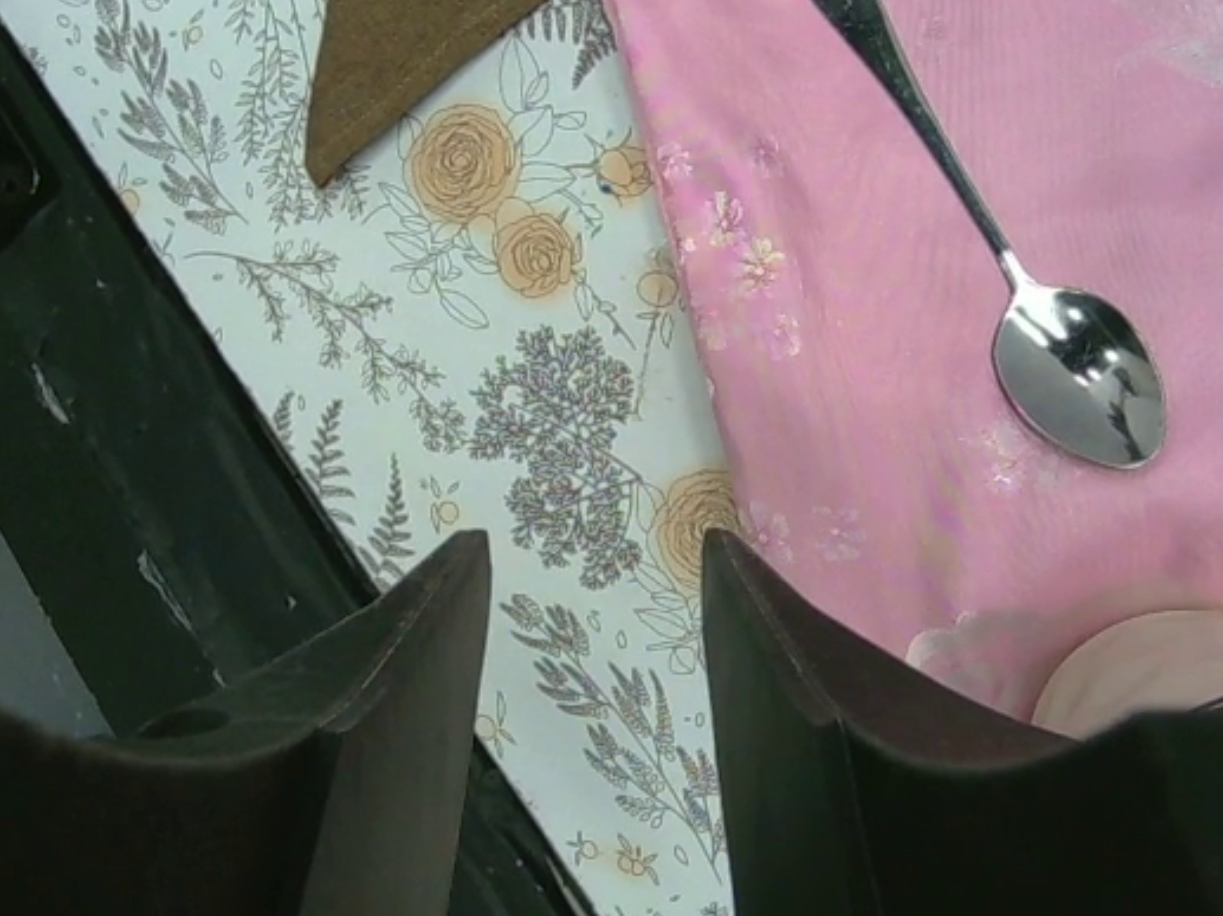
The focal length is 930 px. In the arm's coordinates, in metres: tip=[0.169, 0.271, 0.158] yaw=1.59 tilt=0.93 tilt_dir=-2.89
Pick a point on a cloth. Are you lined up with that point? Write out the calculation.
Cloth: pixel (1129, 24)
Spot straight below the gripper: (734, 502)
Offset right in the image: about 0.109 m
Offset up in the image: about 0.131 m
Image right, in the arm's axes = (cos(yaw), sin(yaw)) = (cos(1.59), sin(1.59)) = (-0.019, 1.000)
Image up, in the arm's axes = (-sin(yaw), cos(yaw)) = (-1.000, -0.019)
Move = offset right * image right + offset up * image up = 0.109 * (-0.019, 1.000) + 0.131 * (-1.000, -0.019) = (-0.133, 0.107) m
Target = tip + move = (0.169, 0.271) + (-0.133, 0.107) = (0.036, 0.378) m
Length of the move = sqrt((-0.133)^2 + 0.107^2) = 0.171 m
Lined up (within 0.02 m)? 0.171 >= 0.02, so no
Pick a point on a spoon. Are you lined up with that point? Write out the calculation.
Spoon: pixel (1077, 372)
Spot straight below the gripper: (734, 502)
Offset right in the image: about 0.093 m
Offset up in the image: about 0.036 m
Image right, in the arm's axes = (cos(yaw), sin(yaw)) = (cos(1.59), sin(1.59)) = (-0.019, 1.000)
Image up, in the arm's axes = (-sin(yaw), cos(yaw)) = (-1.000, -0.019)
Move = offset right * image right + offset up * image up = 0.093 * (-0.019, 1.000) + 0.036 * (-1.000, -0.019) = (-0.038, 0.092) m
Target = tip + move = (0.169, 0.271) + (-0.038, 0.092) = (0.131, 0.363) m
Length of the move = sqrt((-0.038)^2 + 0.092^2) = 0.100 m
Lined up (within 0.02 m)? 0.100 >= 0.02, so no
